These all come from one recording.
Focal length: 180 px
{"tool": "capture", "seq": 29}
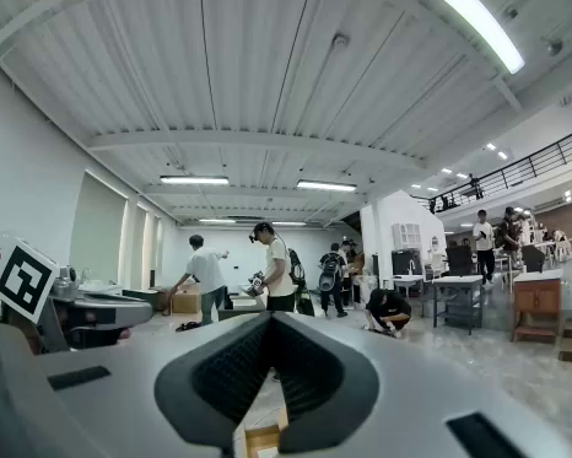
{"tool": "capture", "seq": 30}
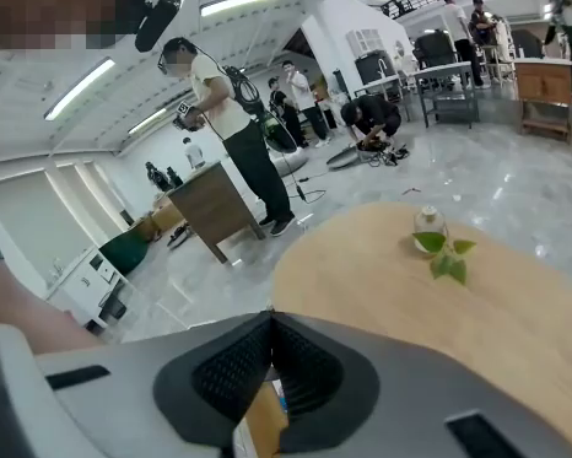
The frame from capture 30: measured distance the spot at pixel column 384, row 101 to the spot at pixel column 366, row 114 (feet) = 1.0
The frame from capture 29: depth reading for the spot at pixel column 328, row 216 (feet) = 17.7
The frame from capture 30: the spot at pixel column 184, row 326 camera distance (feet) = 3.9
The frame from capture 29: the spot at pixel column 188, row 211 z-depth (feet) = 15.7
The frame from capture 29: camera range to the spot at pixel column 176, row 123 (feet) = 6.4
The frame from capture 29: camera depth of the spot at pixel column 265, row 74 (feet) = 4.7
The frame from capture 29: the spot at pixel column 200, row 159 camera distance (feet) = 9.3
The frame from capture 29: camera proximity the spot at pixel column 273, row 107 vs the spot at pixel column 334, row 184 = spot at pixel column 273, row 107
